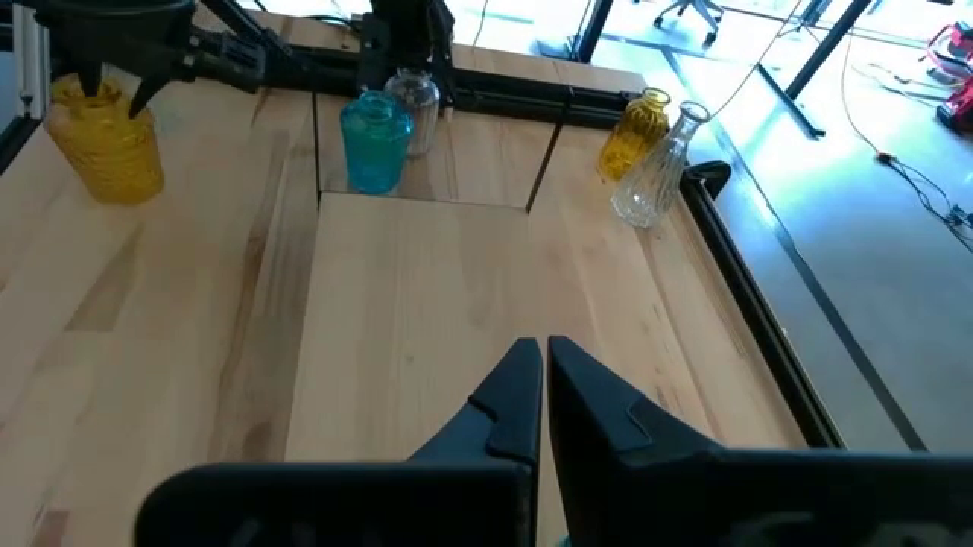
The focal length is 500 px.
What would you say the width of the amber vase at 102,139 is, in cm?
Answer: 7.6
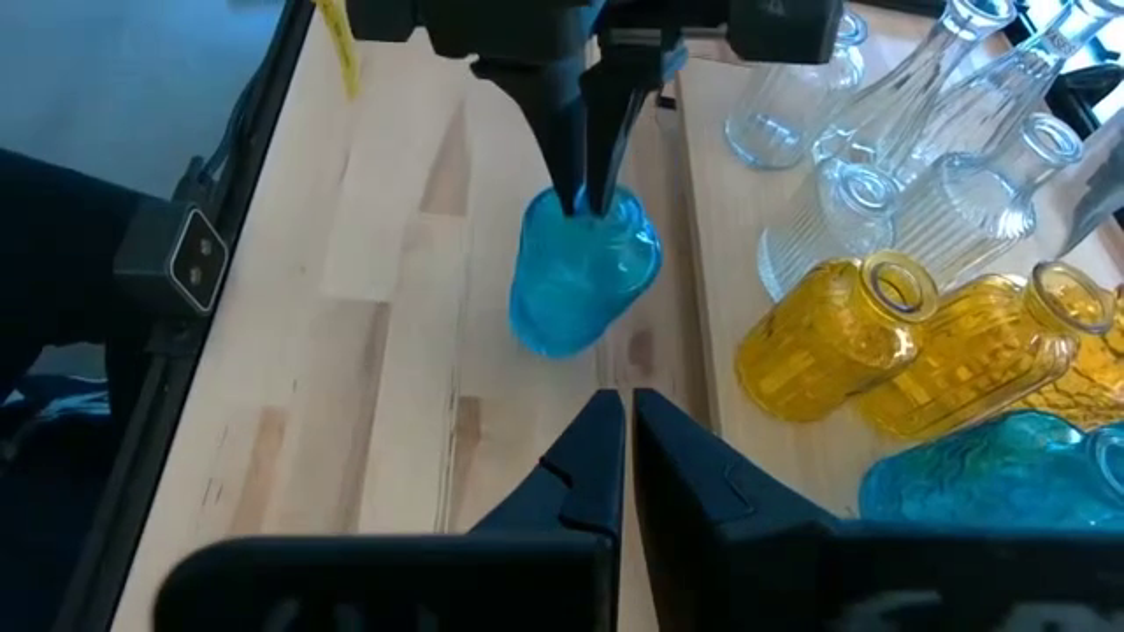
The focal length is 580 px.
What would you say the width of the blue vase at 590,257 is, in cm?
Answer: 7.0
